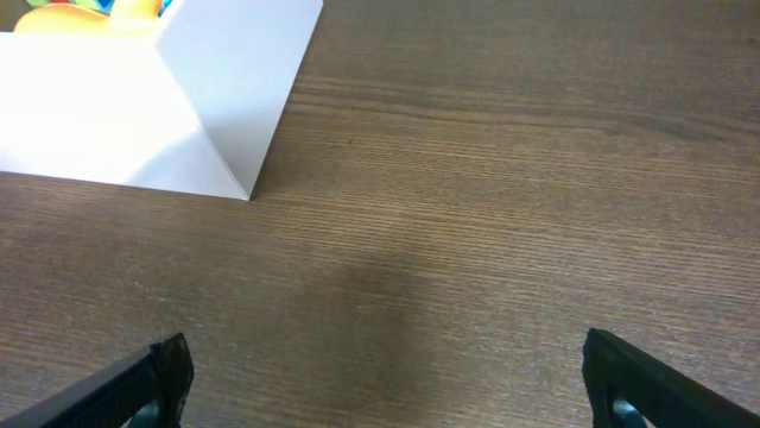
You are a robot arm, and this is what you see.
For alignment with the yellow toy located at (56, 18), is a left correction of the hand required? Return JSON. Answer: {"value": true}
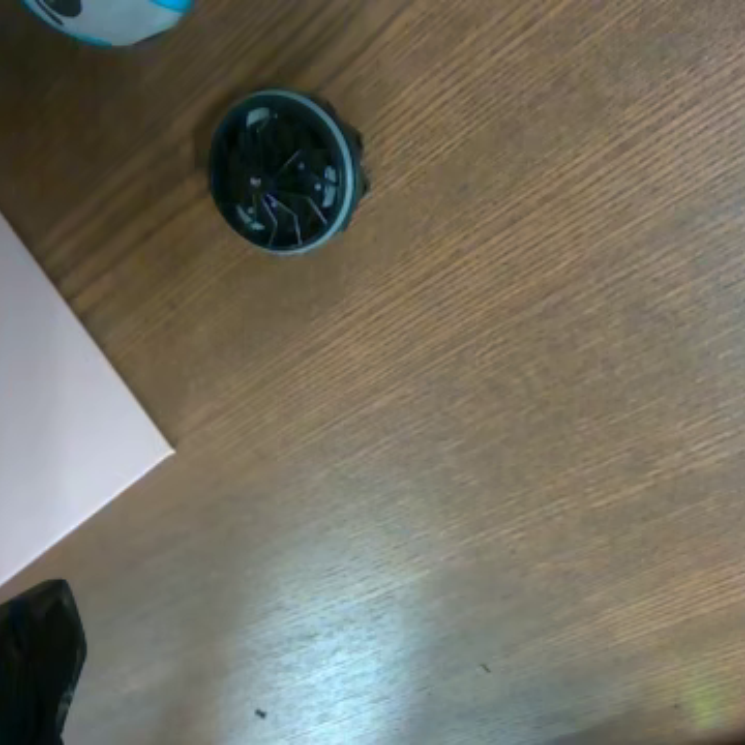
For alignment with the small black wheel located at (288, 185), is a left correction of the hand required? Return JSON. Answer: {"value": true}
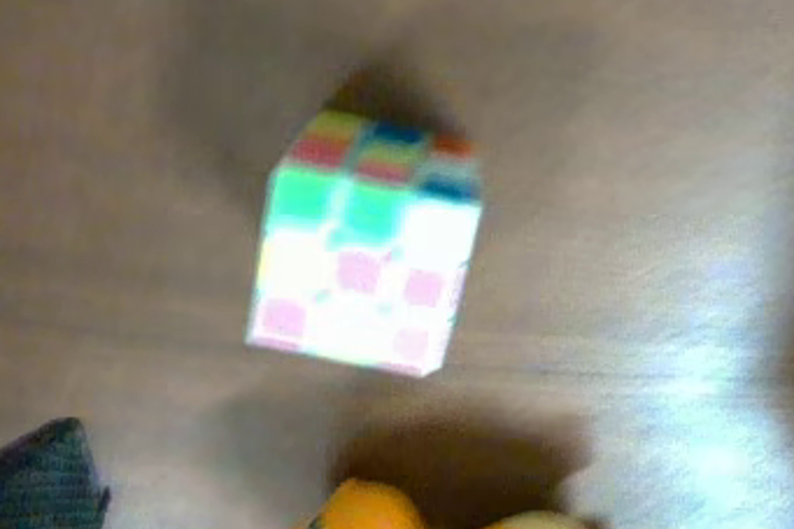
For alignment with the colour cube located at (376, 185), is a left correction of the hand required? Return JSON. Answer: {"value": true}
